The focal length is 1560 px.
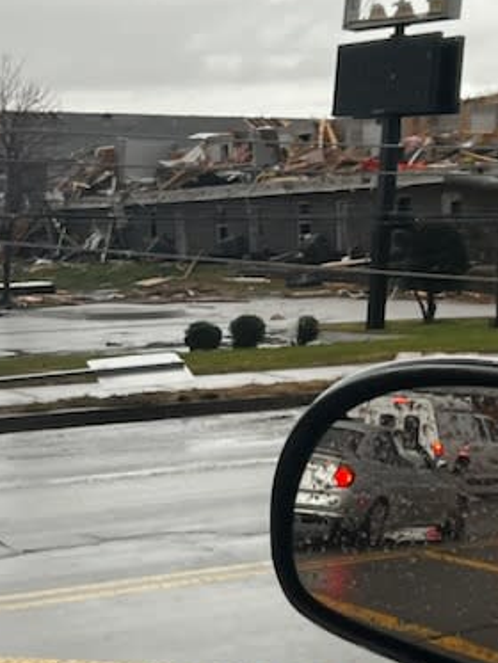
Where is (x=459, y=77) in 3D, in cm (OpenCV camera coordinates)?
(393, -475, 2911)

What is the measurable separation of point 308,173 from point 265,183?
2.56 meters

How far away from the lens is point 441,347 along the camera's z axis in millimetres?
22721

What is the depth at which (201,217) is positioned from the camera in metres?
45.5

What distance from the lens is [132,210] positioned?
46.5 m

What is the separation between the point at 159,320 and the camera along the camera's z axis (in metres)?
34.8

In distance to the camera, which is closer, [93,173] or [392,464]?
[392,464]

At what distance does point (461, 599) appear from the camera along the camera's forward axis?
2114mm

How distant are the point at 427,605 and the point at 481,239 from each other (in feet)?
117

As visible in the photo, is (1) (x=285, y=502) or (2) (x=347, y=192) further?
(2) (x=347, y=192)

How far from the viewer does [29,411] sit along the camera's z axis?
54.2ft

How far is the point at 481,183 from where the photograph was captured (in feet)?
14.4

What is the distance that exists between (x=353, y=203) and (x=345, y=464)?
38308 mm

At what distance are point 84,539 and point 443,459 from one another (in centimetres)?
740

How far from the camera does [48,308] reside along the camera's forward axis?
41.3 meters

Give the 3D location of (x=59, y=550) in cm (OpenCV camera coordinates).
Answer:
(-109, 126, 895)

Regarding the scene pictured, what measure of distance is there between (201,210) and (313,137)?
3948mm

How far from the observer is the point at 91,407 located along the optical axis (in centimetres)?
1677

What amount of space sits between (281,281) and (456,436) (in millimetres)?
45462

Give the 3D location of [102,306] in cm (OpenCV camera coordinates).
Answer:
(-389, -66, 4137)

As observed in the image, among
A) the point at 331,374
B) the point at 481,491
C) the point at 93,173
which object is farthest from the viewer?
the point at 93,173

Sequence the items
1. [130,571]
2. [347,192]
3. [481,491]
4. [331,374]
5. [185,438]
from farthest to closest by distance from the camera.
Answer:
[347,192] > [331,374] > [185,438] > [130,571] > [481,491]

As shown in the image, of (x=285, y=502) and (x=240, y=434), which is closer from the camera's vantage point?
(x=285, y=502)
